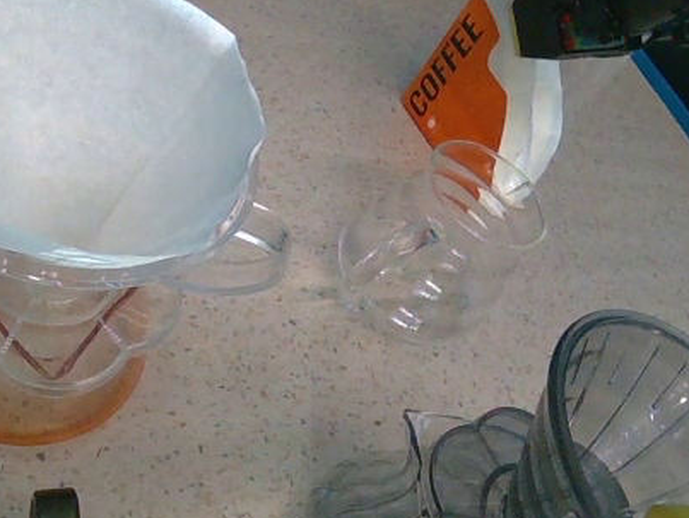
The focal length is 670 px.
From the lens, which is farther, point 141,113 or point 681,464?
point 681,464

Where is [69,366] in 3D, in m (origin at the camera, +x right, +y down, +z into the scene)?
(-0.094, 0.037, 0.219)

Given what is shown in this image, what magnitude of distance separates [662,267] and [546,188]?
126 mm

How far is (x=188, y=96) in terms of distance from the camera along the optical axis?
0.209 metres

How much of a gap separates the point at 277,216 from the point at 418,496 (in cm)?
22.2

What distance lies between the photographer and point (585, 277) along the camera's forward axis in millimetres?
543

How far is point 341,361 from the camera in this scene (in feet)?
1.259

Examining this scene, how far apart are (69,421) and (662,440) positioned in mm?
243

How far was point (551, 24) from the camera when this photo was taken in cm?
41.5

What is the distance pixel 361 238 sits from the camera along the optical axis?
43.2 centimetres

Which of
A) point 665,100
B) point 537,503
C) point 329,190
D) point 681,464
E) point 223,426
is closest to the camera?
point 537,503

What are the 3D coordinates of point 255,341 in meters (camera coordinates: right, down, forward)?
(-0.049, 0.046, 0.365)

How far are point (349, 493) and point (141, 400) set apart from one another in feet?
0.359

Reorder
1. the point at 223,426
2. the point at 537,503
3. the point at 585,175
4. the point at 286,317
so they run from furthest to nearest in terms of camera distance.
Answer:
1. the point at 585,175
2. the point at 286,317
3. the point at 223,426
4. the point at 537,503

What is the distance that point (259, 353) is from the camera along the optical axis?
0.361 m

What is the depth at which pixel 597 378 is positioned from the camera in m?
0.233

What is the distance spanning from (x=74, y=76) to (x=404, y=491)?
19.1 centimetres

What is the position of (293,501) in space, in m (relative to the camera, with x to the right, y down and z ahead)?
(-0.025, 0.119, 0.320)

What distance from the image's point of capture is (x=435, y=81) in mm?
535

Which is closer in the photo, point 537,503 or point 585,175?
point 537,503

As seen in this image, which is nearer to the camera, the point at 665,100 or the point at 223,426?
the point at 223,426

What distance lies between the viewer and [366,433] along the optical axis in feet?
1.189

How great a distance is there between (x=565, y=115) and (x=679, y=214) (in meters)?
0.148
